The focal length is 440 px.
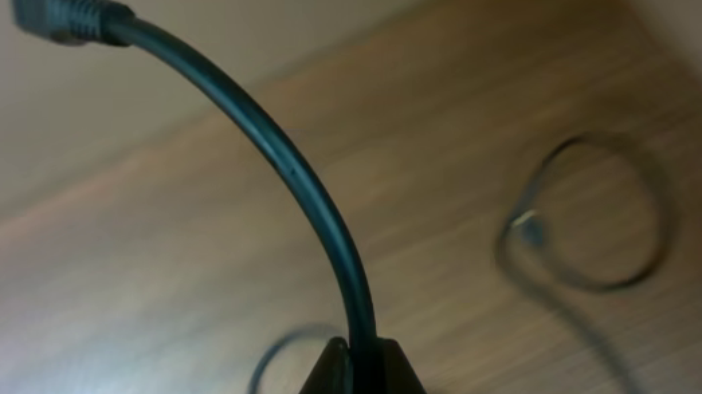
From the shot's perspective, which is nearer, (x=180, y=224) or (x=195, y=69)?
(x=195, y=69)

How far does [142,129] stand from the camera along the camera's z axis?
504mm

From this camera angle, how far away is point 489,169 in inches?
16.78

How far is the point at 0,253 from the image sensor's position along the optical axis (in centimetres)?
49.9

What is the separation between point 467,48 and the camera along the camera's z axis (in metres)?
0.476

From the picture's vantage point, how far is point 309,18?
1.526ft

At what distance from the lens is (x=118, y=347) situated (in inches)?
17.17

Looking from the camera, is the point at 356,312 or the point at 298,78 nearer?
the point at 356,312

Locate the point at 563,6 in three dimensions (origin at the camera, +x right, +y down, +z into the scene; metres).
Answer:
(0.235, -0.212, 0.472)

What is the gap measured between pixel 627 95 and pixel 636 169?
80mm

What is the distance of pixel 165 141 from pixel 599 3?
509 millimetres

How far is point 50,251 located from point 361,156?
36.0 cm

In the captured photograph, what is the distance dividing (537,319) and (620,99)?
23.7 centimetres

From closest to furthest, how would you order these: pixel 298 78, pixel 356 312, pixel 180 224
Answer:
pixel 356 312 < pixel 180 224 < pixel 298 78

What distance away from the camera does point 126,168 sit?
1.659ft

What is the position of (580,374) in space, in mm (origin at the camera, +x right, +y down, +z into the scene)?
(192, 149, 353)

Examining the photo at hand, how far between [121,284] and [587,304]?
1.488 ft

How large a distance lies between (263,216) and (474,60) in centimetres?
28.1

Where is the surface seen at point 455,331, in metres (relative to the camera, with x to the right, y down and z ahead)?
(0.094, 0.120, 0.383)

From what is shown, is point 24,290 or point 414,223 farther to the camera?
point 24,290

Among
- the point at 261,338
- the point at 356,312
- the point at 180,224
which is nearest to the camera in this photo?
the point at 356,312

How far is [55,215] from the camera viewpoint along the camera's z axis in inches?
19.79

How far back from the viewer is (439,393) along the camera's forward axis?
368 mm
